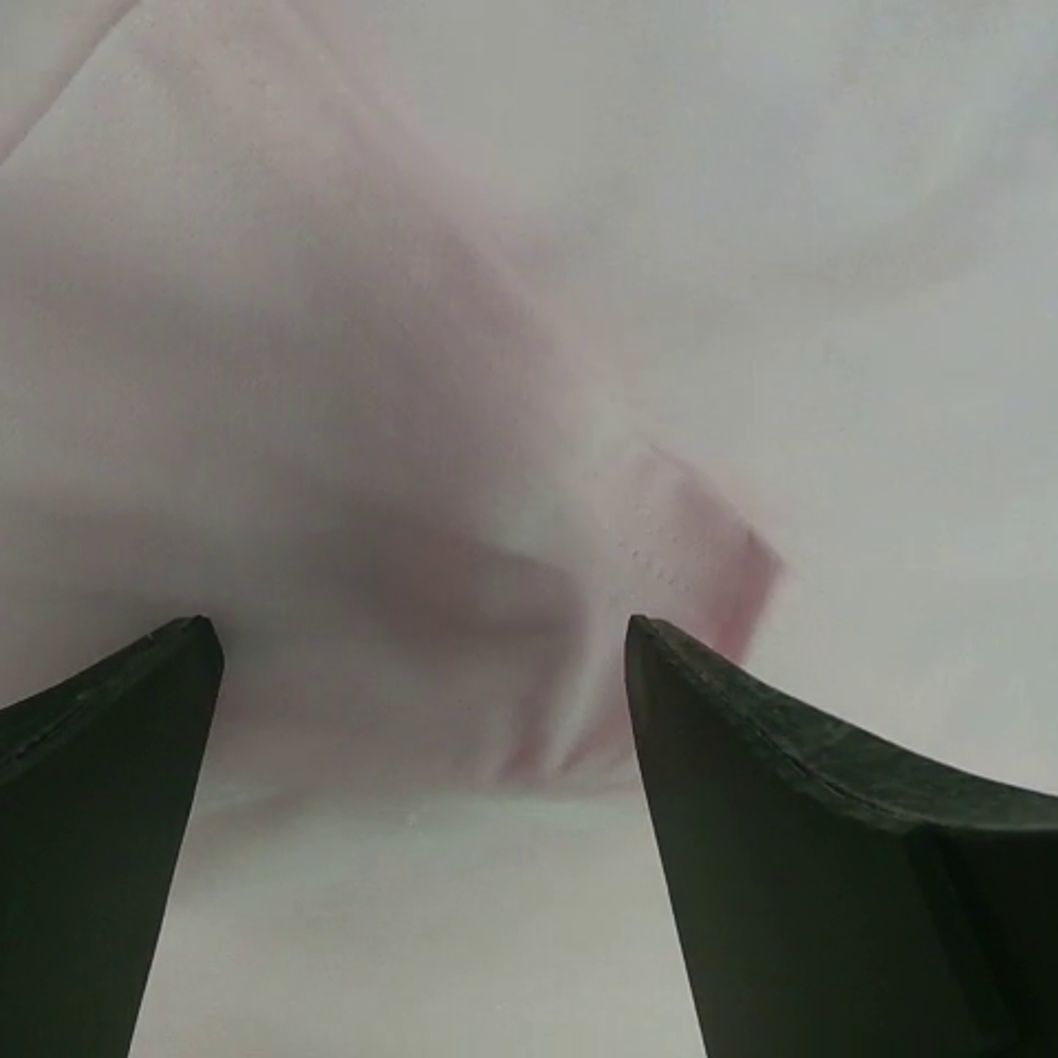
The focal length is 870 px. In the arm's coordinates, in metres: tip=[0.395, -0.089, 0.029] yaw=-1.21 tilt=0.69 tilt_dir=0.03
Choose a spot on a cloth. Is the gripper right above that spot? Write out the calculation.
Cloth: pixel (406, 340)
Where the gripper would land: (403, 611)
Error right in the picture ~ 0.002 m
Error up in the picture ~ 0.050 m
Picture right, in the arm's axes = (cos(yaw), sin(yaw)) = (cos(-1.21), sin(-1.21)) = (0.353, -0.936)
Picture up, in the arm's axes = (-sin(yaw), cos(yaw)) = (0.936, 0.353)
Move = error right * picture right + error up * picture up = 0.002 * (0.353, -0.936) + 0.050 * (0.936, 0.353) = (0.048, 0.016) m
New position = tip + move = (0.395, -0.089) + (0.048, 0.016) = (0.443, -0.073) m
Length of the move = sqrt(0.048**2 + 0.016**2) = 0.051 m
Lined up (within 0.02 m)? 0.051 >= 0.02, so no
